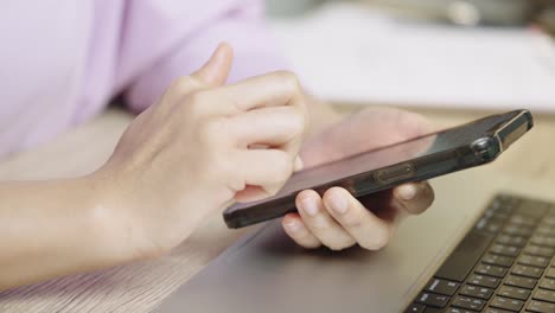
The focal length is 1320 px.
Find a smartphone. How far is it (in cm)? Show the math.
Location: (394, 165)
Endpoints: (223, 215), (531, 122)
Size in pixels = √((531 - 223)² + (215 - 122)²) = 322 px
Physical size ≈ 15.5 cm
Depth = focal length × physical size / size in pixels = 1320 × 15.5 / 322 = 63.5 cm
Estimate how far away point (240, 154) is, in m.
0.616
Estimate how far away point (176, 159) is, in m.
0.619
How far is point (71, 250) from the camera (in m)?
0.634
